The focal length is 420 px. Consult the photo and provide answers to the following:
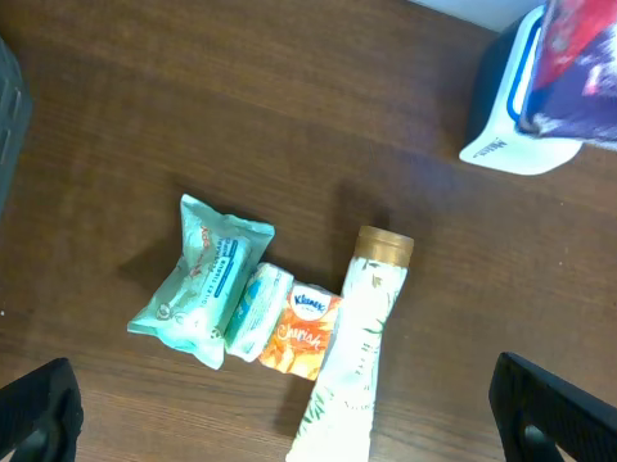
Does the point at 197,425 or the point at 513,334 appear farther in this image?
the point at 513,334

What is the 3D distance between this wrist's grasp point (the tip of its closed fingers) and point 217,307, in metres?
0.239

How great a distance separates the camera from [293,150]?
0.386 metres

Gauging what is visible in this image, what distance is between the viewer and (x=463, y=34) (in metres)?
0.427

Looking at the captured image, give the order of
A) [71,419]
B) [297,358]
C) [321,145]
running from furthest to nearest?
1. [321,145]
2. [297,358]
3. [71,419]

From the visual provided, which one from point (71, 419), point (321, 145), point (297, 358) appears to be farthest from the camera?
point (321, 145)

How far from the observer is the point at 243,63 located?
38.3 centimetres

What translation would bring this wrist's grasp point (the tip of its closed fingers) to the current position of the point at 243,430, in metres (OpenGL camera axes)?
(-0.052, -0.141, -0.266)

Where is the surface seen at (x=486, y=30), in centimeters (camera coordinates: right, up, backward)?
(18.1, 20.5, -43.1)

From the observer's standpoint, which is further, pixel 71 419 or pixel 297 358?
pixel 297 358

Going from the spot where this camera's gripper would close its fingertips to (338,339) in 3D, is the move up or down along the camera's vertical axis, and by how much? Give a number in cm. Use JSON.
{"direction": "down", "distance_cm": 5.6}

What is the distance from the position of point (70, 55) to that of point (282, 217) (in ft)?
0.771

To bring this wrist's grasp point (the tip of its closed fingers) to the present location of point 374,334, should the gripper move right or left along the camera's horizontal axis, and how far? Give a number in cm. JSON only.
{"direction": "right", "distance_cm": 5.9}

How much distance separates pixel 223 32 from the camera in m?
0.382

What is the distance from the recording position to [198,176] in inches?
14.50

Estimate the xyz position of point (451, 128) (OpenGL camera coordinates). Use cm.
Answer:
(14.0, 10.0, -41.7)

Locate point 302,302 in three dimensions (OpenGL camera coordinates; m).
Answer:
(-0.005, -0.060, -0.350)

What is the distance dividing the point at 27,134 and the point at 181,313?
207 millimetres

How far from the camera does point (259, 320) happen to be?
1.059 feet

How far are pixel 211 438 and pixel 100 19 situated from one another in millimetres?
383

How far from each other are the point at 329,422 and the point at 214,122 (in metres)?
0.278

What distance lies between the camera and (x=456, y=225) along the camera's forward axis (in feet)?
1.348

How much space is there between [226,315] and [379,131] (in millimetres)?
222

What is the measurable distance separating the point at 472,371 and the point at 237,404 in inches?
8.81

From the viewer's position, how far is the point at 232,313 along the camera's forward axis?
0.335 metres

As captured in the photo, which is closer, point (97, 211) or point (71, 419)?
point (71, 419)

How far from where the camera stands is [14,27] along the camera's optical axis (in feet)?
1.140
